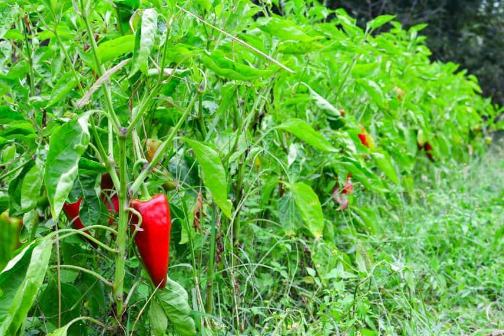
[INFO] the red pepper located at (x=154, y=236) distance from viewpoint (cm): 113
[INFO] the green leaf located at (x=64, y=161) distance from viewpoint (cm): 99
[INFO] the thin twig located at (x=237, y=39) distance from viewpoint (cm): 104
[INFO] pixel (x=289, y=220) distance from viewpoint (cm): 146
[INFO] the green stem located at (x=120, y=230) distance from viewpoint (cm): 112
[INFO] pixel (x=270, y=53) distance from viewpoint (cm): 141
